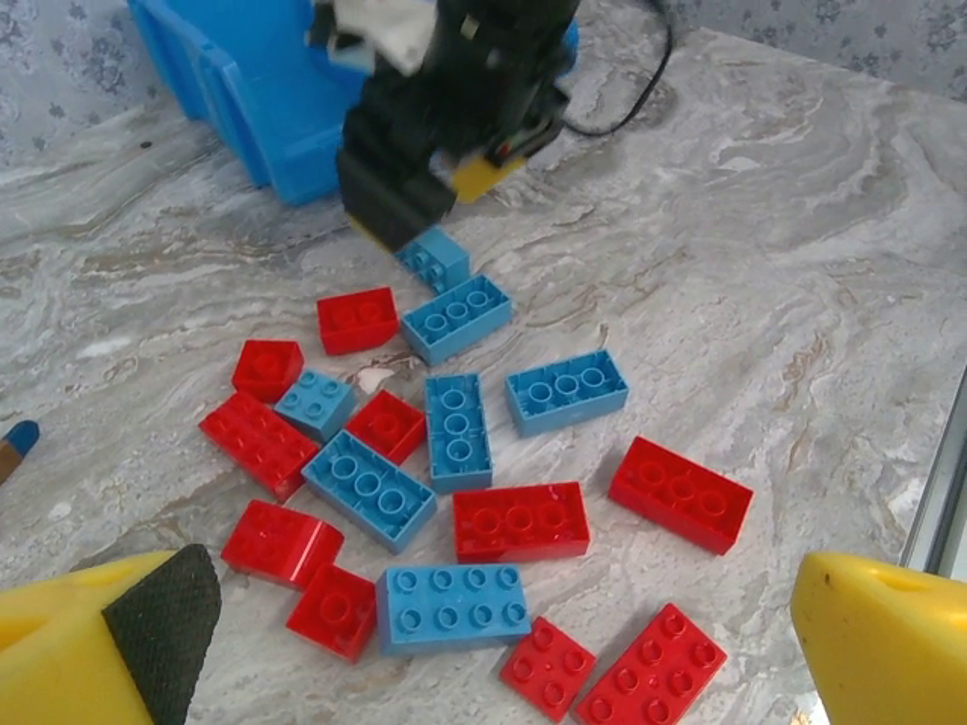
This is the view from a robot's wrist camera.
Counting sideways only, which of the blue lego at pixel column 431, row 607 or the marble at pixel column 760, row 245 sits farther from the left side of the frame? the marble
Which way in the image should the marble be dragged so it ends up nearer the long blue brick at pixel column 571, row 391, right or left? left
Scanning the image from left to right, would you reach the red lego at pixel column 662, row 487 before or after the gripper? after
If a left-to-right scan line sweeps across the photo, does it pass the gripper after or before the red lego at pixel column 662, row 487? before
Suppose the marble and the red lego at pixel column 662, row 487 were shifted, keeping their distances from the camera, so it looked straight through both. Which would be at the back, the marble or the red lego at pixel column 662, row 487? the marble
